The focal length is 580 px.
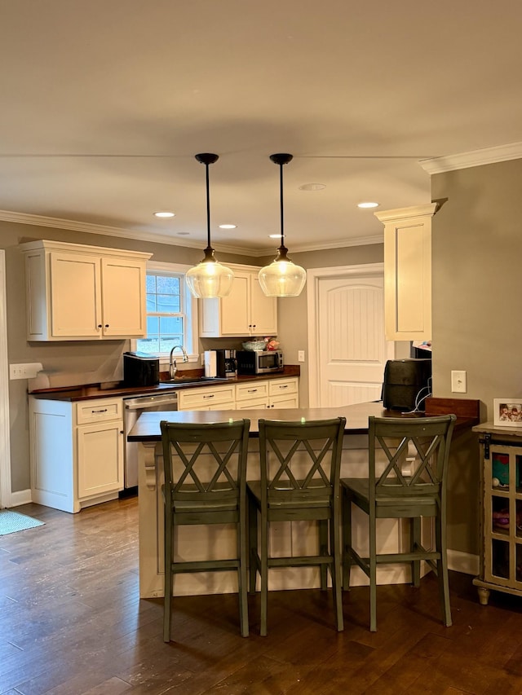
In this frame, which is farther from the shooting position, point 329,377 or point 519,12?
point 329,377

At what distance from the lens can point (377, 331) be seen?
625cm

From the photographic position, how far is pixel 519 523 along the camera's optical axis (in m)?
2.92

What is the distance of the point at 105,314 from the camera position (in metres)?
5.05

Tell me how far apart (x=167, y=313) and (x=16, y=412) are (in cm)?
193

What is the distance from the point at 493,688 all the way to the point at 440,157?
2653 mm

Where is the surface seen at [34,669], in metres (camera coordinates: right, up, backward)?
(-0.94, -1.34, -2.41)

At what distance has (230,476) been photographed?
2.72 m

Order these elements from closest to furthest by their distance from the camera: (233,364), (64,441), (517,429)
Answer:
1. (517,429)
2. (64,441)
3. (233,364)

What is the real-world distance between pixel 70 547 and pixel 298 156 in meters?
2.87

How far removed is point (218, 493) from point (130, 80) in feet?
5.95

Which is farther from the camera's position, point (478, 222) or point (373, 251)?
point (373, 251)

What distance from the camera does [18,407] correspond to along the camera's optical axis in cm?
475

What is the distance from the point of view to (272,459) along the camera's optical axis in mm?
3104

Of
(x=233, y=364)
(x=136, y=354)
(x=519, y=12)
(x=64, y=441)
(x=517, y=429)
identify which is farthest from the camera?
(x=233, y=364)

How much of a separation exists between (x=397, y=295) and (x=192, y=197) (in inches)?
65.8

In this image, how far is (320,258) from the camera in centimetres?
659

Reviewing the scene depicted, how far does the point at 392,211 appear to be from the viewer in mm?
3490

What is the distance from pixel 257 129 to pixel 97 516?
3.14 m

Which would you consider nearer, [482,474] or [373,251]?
[482,474]

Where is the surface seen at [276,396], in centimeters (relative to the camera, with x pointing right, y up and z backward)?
(17, -55, -651)

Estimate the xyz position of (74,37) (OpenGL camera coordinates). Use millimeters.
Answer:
(-618, 1028, -1918)

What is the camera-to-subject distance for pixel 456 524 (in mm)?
3379
